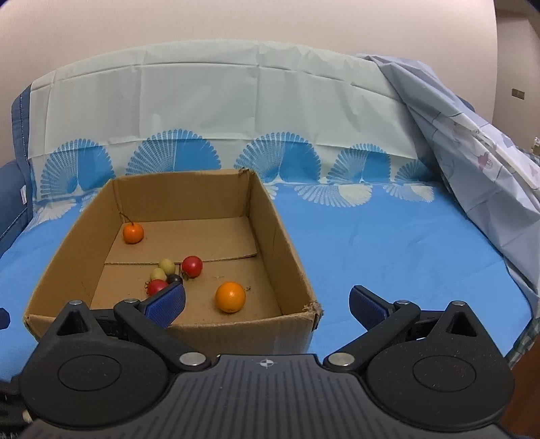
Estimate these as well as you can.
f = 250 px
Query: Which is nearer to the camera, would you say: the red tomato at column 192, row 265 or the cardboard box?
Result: The nearer one is the red tomato.
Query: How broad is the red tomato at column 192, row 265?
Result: 3.2 cm
